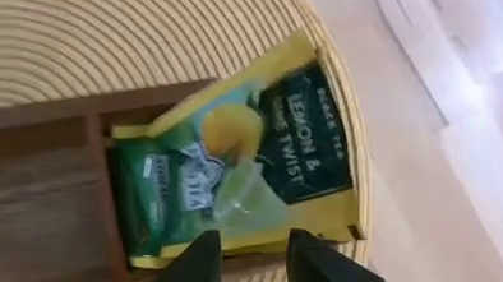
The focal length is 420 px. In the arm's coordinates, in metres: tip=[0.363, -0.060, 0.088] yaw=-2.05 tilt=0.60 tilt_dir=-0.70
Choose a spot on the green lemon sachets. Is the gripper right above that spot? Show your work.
Green lemon sachets: pixel (231, 158)
Going straight down, the gripper lands at: (225, 263)
Gap right in the image ≈ -0.001 m
Gap up in the image ≈ 0.040 m
Image right, in the arm's axes = (cos(yaw), sin(yaw)) = (cos(-2.05), sin(-2.05)) = (-0.461, -0.887)
Image up, in the arm's axes = (-sin(yaw), cos(yaw)) = (0.887, -0.461)
Move = gap right × image right + gap up × image up = -0.001 × (-0.461, -0.887) + 0.040 × (0.887, -0.461) = (0.036, -0.018) m
Target = tip + move = (0.363, -0.060) + (0.036, -0.018) = (0.399, -0.078) m
Distance to move = √(0.036² + (-0.018)²) = 0.040 m
Lined up (within 0.02 m)? 0.040 ≥ 0.02, so no
